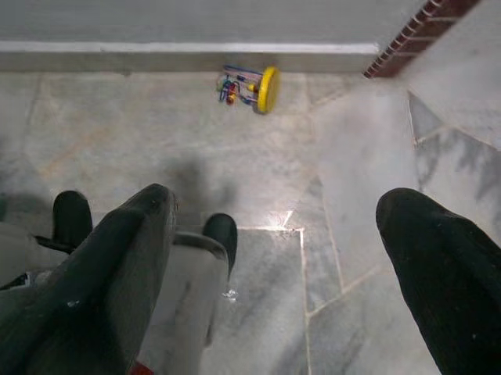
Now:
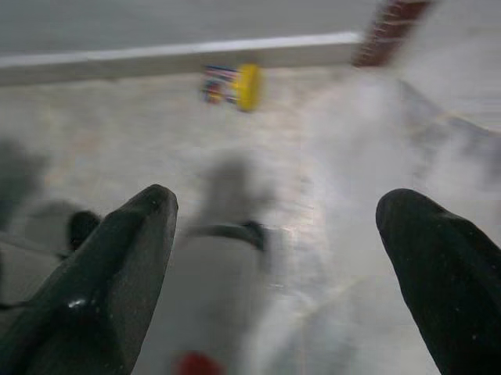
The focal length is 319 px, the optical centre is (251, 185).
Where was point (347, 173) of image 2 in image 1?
[356, 178]
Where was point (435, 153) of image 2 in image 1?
[436, 162]
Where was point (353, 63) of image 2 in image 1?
[365, 73]
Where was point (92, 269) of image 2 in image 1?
on the gripper
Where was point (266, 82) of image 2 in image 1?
[283, 86]
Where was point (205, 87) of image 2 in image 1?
[222, 87]
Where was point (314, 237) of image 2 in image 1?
[323, 238]
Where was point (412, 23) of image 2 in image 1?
[429, 39]
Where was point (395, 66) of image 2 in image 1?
[403, 78]
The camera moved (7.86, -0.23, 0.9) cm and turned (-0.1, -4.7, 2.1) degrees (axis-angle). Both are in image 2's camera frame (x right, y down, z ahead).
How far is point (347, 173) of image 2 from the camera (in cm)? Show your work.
Match in image 1: (356, 178)
Lens distortion: small
Corrected for the turn = (356, 178) rotated by (0.1, 4.7, -2.1) degrees = (386, 173)
Shift in x = 386 − 347 = 39 px
Pixels from centre = 386 − 251 = 135 px
Depth = (focal length × move right − pixels from centre × move ahead) ÷ shift = (319 × 7.86 − 135 × 0.9) ÷ 39 = (2507.34 − 121.5) ÷ 39 = 2385.84 ÷ 39 = 61.2 cm
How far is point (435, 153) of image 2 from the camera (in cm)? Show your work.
Match in image 1: (436, 162)
Lens distortion: small
Corrected for the turn = (436, 162) rotated by (0.1, 4.7, -2.1) degrees = (472, 153)
Shift in x = 472 − 435 = 37 px
Pixels from centre = 472 − 251 = 221 px
Depth = (focal length × move right − pixels from centre × move ahead) ÷ shift = (319 × 7.86 − 221 × 0.9) ÷ 37 = (2507.34 − 198.9) ÷ 37 = 2308.44 ÷ 37 = 62.4 cm
